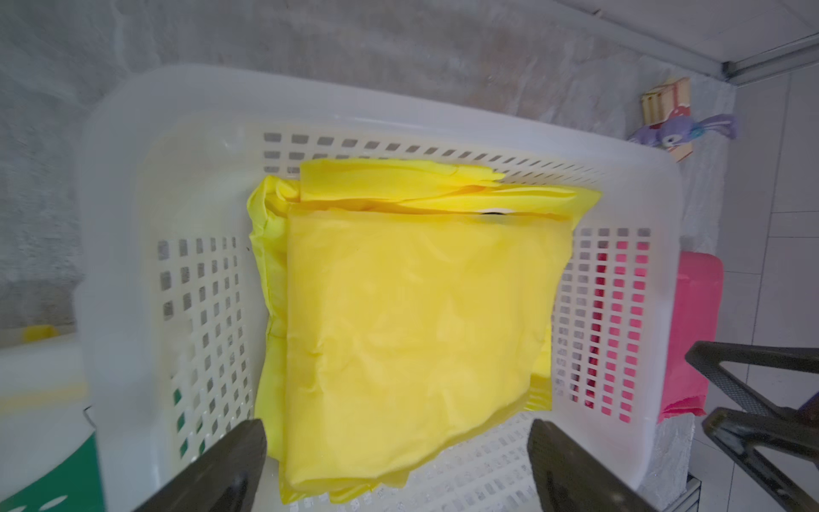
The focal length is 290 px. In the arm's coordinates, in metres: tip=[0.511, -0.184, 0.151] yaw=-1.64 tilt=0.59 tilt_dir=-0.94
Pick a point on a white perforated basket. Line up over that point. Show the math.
White perforated basket: pixel (186, 137)
Where the gripper would land: (336, 339)
Offset right in the image ≈ -0.059 m
Offset up in the image ≈ 0.089 m
Image right, in the arm's axes = (cos(yaw), sin(yaw)) = (cos(-1.64), sin(-1.64)) = (-0.069, -0.998)
Image up, in the arm's axes = (-sin(yaw), cos(yaw)) = (0.998, -0.069)
Move = offset right * image right + offset up * image up = -0.059 * (-0.069, -0.998) + 0.089 * (0.998, -0.069) = (0.093, 0.053) m
New position = tip + move = (0.511, -0.184) + (0.093, 0.053) = (0.604, -0.131) m
Distance to move = sqrt(0.093^2 + 0.053^2) = 0.107 m
Lined up before moving (within 0.02 m)? 0.107 >= 0.02, so no
